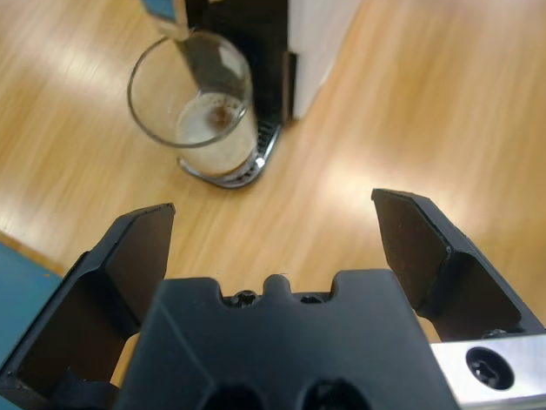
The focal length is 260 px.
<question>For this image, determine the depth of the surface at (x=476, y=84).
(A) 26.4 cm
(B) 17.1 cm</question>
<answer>(A) 26.4 cm</answer>
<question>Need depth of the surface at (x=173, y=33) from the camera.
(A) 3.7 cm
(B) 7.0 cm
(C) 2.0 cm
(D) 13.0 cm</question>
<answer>(D) 13.0 cm</answer>
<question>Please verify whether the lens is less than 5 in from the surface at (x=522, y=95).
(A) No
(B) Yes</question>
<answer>(A) No</answer>
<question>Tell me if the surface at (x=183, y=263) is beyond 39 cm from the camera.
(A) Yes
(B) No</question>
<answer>(B) No</answer>
